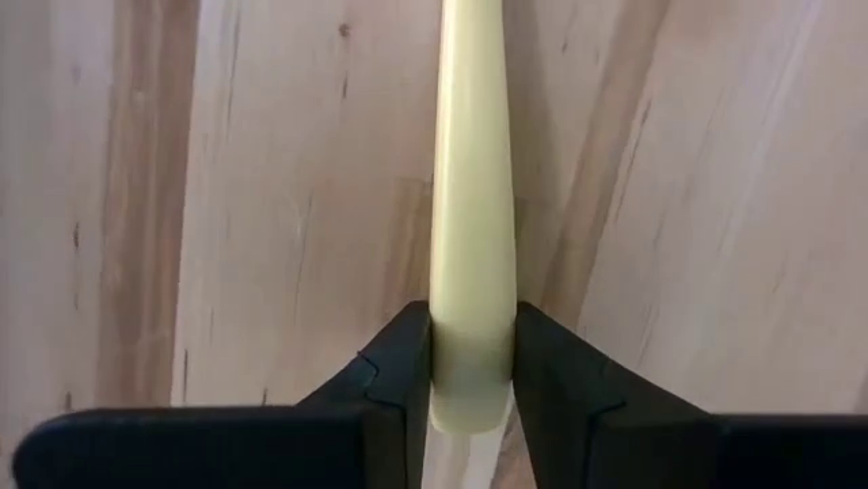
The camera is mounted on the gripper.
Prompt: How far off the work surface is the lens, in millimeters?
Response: 99

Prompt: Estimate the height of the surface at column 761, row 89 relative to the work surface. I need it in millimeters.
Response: 0

